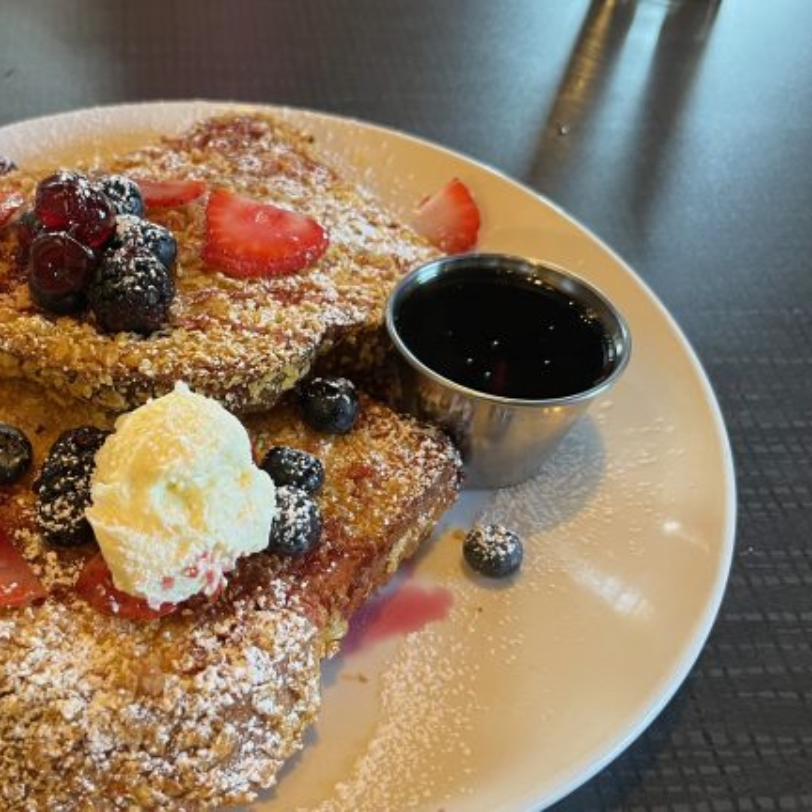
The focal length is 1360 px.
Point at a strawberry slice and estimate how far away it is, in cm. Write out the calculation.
Pixel: (260, 237)
Edge pixels: (205, 228), (326, 249)
Apparent size = √((326 - 205)² + (249 - 228)²) = 123 px
Real size ≈ 3.1 cm
Depth = focal length × real size / apparent size = 1360 × 3.1 / 123 = 34.3 cm
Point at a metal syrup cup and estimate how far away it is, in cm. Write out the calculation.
Pixel: (497, 416)
Edge pixels: (489, 487), (514, 256)
Apparent size = √((514 - 489)² + (487 - 256)²) = 232 px
Real size ≈ 5.6 cm
Depth = focal length × real size / apparent size = 1360 × 5.6 / 232 = 32.8 cm
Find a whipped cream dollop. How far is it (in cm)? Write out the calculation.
Pixel: (177, 499)
Edge pixels: (160, 606), (192, 391)
Apparent size = √((192 - 160)² + (606 - 391)²) = 217 px
Real size ≈ 4.4 cm
Depth = focal length × real size / apparent size = 1360 × 4.4 / 217 = 27.6 cm
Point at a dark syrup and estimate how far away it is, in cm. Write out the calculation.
Pixel: (504, 337)
Edge pixels: (397, 314), (611, 359)
Apparent size = √((611 - 397)² + (359 - 314)²) = 219 px
Real size ≈ 5.4 cm
Depth = focal length × real size / apparent size = 1360 × 5.4 / 219 = 33.5 cm
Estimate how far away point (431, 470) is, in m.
0.319
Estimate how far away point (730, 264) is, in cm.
42.9
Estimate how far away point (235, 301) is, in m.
0.330
